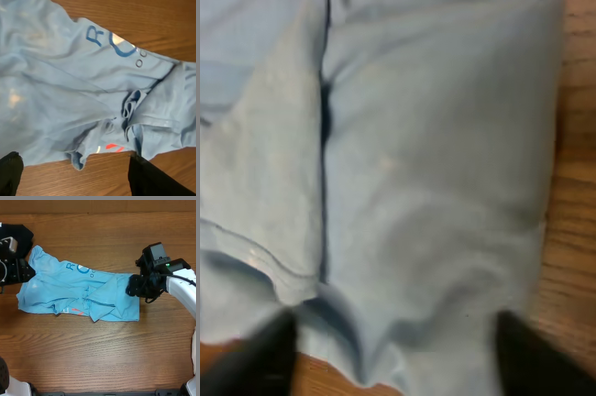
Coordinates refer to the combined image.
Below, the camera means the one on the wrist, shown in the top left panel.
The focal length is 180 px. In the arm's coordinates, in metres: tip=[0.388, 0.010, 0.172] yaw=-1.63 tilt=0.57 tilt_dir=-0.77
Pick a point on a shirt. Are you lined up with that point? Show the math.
Shirt: at (54, 92)
Going straight down, the gripper lands at: (28, 116)
Error right in the picture ≈ 0.040 m
Error up in the picture ≈ 0.035 m
Picture right, in the arm's axes = (cos(yaw), sin(yaw)) = (cos(-1.63), sin(-1.63)) = (-0.059, -0.998)
Picture up, in the arm's axes = (-sin(yaw), cos(yaw)) = (0.998, -0.059)
Move = error right × picture right + error up × picture up = 0.040 × (-0.059, -0.998) + 0.035 × (0.998, -0.059) = (0.033, -0.042) m
New position = tip + move = (0.388, 0.010) + (0.033, -0.042) = (0.421, -0.032) m
Distance to move = √(0.033² + (-0.042)²) = 0.053 m
Lined up (within 0.02 m)? 0.053 ≥ 0.02, so no
